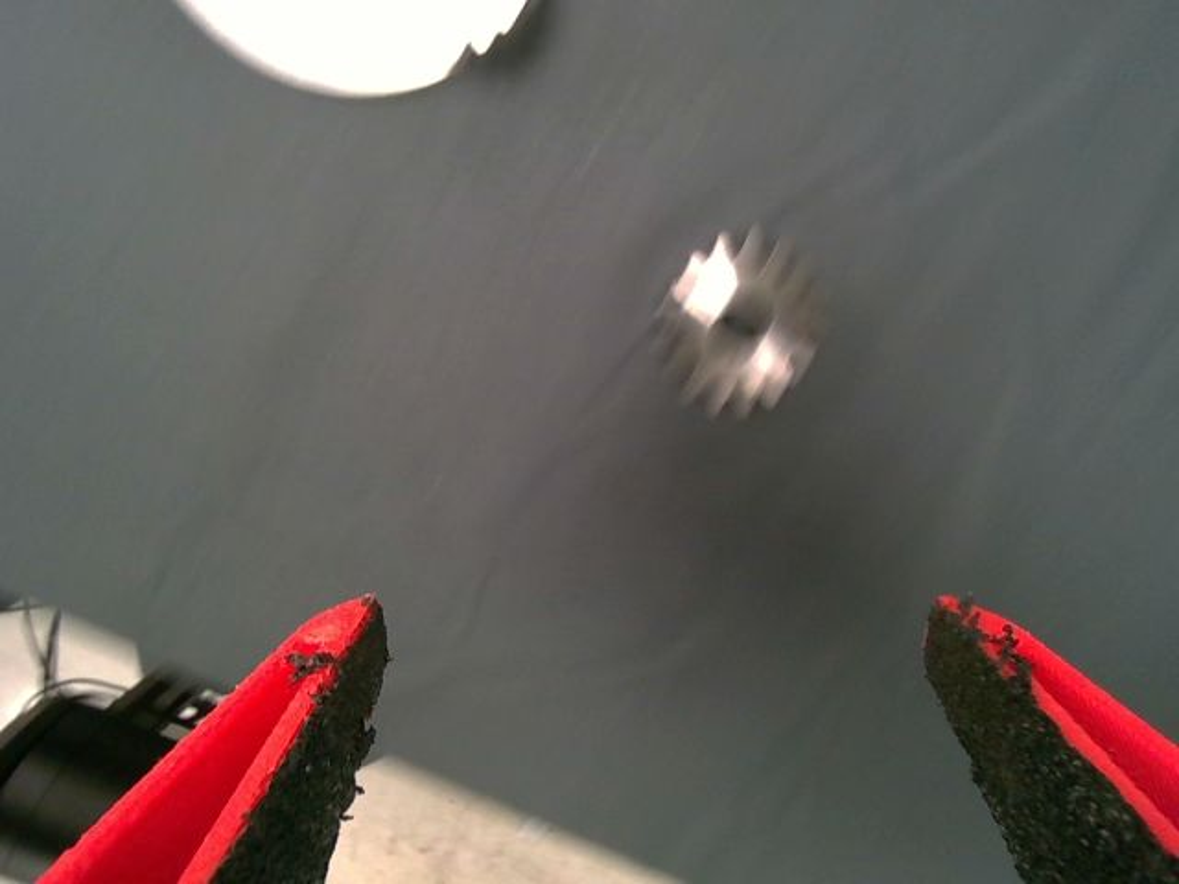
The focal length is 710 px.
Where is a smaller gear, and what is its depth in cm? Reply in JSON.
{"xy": [734, 321], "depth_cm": 24.8}
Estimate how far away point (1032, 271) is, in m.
0.235
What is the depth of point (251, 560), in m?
0.286
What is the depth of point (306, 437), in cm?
26.7
